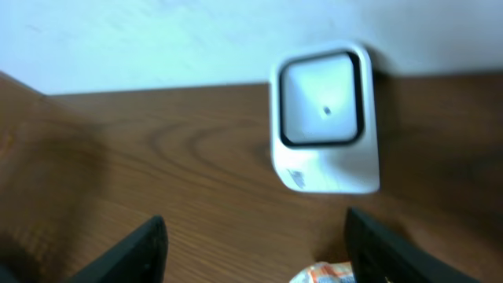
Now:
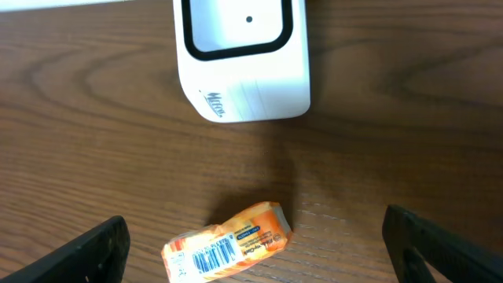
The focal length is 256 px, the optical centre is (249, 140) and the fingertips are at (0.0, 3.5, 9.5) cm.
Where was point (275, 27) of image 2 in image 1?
[349, 125]
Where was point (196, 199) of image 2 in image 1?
[277, 253]
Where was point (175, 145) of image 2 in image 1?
[261, 205]
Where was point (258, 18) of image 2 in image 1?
[335, 111]
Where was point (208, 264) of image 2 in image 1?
out of view
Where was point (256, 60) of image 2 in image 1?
[334, 152]
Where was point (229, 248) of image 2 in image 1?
out of view
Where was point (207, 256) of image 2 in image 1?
out of view
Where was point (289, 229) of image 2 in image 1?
out of view
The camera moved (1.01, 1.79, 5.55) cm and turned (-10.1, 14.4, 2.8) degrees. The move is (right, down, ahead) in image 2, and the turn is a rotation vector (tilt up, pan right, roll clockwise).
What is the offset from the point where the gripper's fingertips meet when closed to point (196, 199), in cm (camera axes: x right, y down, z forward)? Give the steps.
Match in image 1: (277, 253)
Lens distortion: small
Corrected for the turn = (277, 253) rotated by (10.1, -14.4, -2.8) degrees = (217, 203)
Shift in x = 217 - 196 = 21 px
Pixels from centre = 217 - 249 = -32 px
Depth = (focal length * move right - pixels from centre * move ahead) / shift = (256 * 1.01 - (-32) * 5.55) / 21 = (258.56 - (-177.6)) / 21 = 436.16 / 21 = 20.8 cm
Right of the camera = (x - centre x) * depth / focal length = (196 - 249) * 20.8 / 256 = -4.3 cm
Down from the camera = (y - centre y) * depth / focal length = (199 - 140) * 20.8 / 256 = 4.8 cm
From the fingertips = (right, down, depth) - fingertips = (-4.3, 4.8, 20.8) - (0.0, 3.5, 9.5) = (-4.3, 1.3, 11.3) cm
Between the fingers? no
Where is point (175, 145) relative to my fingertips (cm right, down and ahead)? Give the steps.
Match in image 1: (261, 205)
Lens distortion: small
Corrected for the turn = (261, 205) rotated by (10.1, -14.4, -2.8) degrees = (198, 160)
Shift in x = 198 - 175 = 23 px
Pixels from centre = 198 - 249 = -51 px
Depth = (focal length * move right - pixels from centre * move ahead) / shift = (256 * 1.01 - (-51) * 5.55) / 23 = (258.56 - (-283.05)) / 23 = 541.61 / 23 = 23.5 cm
Right of the camera = (x - centre x) * depth / focal length = (175 - 249) * 23.5 / 256 = -6.8 cm
Down from the camera = (y - centre y) * depth / focal length = (145 - 140) * 23.5 / 256 = 0.5 cm
From the fingertips = (right, down, depth) - fingertips = (-6.8, 0.5, 23.5) - (0.0, 3.5, 9.5) = (-6.8, -3.0, 14.0) cm
Between the fingers? no
